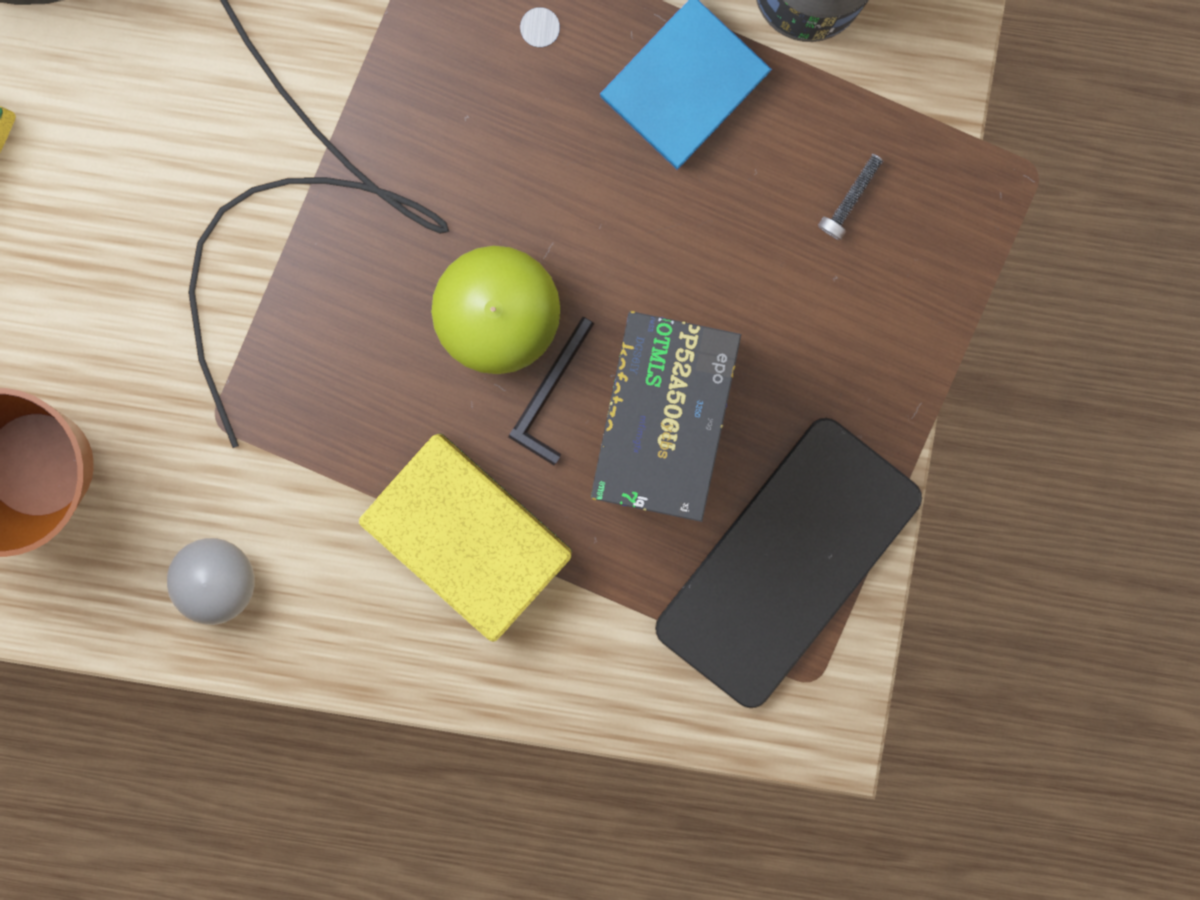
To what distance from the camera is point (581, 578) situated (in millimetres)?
1574

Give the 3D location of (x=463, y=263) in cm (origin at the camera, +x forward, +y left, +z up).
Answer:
(151.8, 7.4, 10.2)

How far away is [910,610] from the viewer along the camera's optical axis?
2.279m

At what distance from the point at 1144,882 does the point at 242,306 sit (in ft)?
3.475

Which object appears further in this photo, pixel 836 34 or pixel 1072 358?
pixel 1072 358

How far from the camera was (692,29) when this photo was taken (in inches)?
60.72

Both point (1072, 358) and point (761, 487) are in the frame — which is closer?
point (761, 487)

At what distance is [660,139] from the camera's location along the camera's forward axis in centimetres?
154.4

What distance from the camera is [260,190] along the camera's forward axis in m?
1.563

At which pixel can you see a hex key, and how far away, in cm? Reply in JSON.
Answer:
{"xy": [545, 393], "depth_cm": 156.3}

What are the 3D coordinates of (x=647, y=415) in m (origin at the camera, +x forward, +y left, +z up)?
(1.429, -0.024, 0.018)

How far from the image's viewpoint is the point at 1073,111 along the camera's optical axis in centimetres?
226.3

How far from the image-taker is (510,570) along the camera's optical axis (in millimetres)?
1537

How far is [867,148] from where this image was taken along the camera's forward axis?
156.4cm

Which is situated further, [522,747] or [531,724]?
[522,747]

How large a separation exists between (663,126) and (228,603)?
14.03 inches

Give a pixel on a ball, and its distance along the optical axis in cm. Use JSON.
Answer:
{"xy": [210, 581], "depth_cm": 152.7}

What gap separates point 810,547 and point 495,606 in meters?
0.181

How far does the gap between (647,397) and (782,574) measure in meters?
0.184
